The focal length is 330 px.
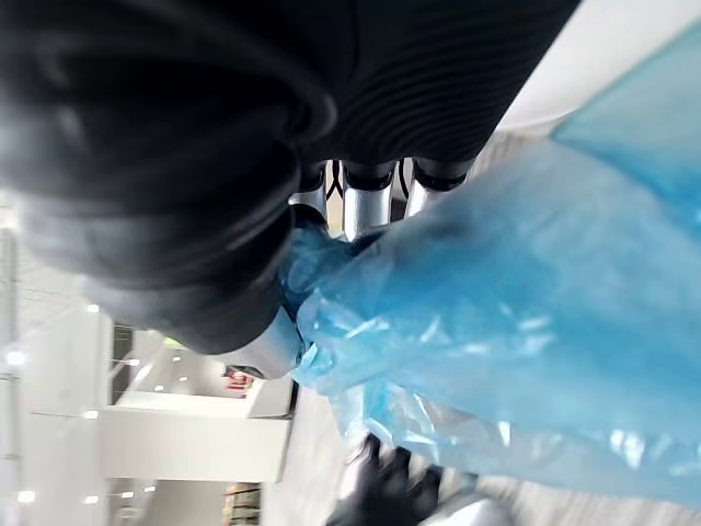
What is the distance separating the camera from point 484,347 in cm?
8.7

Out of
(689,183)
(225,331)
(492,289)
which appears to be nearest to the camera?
(225,331)

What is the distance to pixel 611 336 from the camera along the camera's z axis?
92 mm

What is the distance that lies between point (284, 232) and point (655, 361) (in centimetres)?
10.7

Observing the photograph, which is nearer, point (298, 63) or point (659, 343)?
point (298, 63)

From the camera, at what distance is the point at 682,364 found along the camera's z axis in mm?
91

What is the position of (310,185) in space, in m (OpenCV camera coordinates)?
(-0.010, -0.030, 0.109)

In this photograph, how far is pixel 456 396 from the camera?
0.095m

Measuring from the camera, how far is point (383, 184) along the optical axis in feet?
0.400

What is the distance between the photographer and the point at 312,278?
91 mm

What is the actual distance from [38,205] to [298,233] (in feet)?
0.209

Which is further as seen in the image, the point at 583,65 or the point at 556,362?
the point at 583,65

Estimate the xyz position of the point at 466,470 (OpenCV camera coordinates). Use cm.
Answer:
(4.7, 7.4, 12.6)

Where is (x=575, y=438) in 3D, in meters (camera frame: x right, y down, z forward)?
(0.073, 0.051, 0.103)

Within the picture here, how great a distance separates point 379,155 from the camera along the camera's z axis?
0.084 meters

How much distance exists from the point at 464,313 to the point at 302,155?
57 mm

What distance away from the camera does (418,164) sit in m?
0.101

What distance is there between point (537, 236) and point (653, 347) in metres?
0.043

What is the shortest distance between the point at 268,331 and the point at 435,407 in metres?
0.067

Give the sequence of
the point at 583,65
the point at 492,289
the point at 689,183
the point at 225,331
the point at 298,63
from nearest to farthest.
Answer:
the point at 298,63 < the point at 225,331 < the point at 492,289 < the point at 689,183 < the point at 583,65

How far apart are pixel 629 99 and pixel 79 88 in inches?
5.95

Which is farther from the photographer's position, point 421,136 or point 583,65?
point 583,65

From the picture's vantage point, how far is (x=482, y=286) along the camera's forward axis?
92 mm
